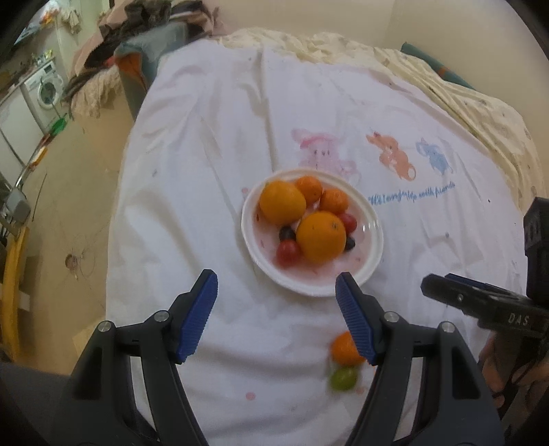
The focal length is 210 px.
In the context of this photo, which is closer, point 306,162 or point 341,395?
point 341,395

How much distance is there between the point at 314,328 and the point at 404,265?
16.3 cm

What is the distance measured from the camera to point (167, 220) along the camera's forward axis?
9.55 inches

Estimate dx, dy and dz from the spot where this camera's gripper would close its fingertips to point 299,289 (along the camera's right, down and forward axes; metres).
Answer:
(0.026, 0.041, 0.091)

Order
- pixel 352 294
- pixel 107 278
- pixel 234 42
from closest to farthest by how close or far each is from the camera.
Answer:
pixel 352 294
pixel 107 278
pixel 234 42

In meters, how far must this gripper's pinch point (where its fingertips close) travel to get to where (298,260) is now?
0.126

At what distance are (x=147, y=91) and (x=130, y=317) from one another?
1.406ft

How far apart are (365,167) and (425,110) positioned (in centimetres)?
54.8

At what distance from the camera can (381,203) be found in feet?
1.070

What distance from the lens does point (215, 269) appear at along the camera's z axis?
23.4 cm

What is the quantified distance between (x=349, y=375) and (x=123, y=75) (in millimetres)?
632

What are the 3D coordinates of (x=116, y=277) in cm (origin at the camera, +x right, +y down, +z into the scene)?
(-21.7, 7.8, 22.0)

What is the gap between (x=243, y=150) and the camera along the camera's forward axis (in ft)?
1.124

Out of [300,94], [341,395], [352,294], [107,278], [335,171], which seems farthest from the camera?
[300,94]

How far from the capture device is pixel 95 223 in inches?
29.21

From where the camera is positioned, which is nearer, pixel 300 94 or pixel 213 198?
pixel 213 198

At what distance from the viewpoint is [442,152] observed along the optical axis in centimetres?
43.1

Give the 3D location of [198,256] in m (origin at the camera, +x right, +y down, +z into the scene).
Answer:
(-0.091, 0.042, 0.234)

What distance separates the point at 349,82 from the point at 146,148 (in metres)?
0.631

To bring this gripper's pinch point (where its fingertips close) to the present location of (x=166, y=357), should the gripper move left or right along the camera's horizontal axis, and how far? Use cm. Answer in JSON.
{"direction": "left", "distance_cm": 3.7}

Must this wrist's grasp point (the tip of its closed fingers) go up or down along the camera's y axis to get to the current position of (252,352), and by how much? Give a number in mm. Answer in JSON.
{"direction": "down", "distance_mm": 105}

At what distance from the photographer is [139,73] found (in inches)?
11.30

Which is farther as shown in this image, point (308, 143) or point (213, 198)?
point (308, 143)

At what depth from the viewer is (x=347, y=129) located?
41.5cm

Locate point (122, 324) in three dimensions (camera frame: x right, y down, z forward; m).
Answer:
(-0.190, 0.129, 0.187)

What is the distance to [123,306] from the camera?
0.198m

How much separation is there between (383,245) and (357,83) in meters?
0.592
